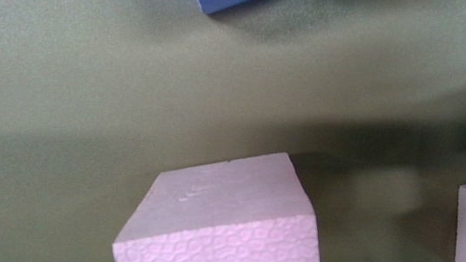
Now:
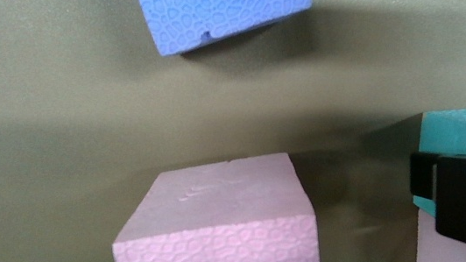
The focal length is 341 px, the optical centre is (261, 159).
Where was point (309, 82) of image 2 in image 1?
[345, 46]
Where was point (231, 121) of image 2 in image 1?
[261, 88]
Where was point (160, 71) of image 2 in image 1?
[186, 33]
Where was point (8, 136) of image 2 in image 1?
[25, 104]
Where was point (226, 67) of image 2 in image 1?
[256, 28]
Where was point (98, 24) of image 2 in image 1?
out of view
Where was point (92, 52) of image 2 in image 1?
[114, 11]
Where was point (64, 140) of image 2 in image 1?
[84, 109]
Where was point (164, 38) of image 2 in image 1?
out of view
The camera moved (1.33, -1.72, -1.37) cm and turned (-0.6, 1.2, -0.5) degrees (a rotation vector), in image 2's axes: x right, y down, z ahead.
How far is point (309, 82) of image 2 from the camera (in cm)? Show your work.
Match in image 1: (345, 46)
Lens distortion: small
Without the rotation = (345, 46) rotated by (0.6, -1.2, 0.5) degrees = (339, 43)
Parallax in y = 43 − 82 = -39 px
Pixels from centre = 43 − 159 = -116 px
Depth = (focal length × move down − pixels from centre × move ahead) / parallax = (341 × (-1.72) − (-116) × (-1.37)) / (-39) = (-586.52 − 158.92) / (-39) = -745.44 / (-39) = 19.1 cm
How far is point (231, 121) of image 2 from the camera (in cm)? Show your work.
Match in image 1: (261, 88)
Lens distortion: small
Without the rotation = (261, 88) rotated by (0.6, -1.2, 0.5) degrees = (254, 84)
Parallax in y = 84 − 121 = -37 px
Pixels from centre = 84 − 159 = -75 px
Depth = (focal length × move down − pixels from centre × move ahead) / parallax = (341 × (-1.72) − (-75) × (-1.37)) / (-37) = (-586.52 − 102.75) / (-37) = -689.27 / (-37) = 18.6 cm
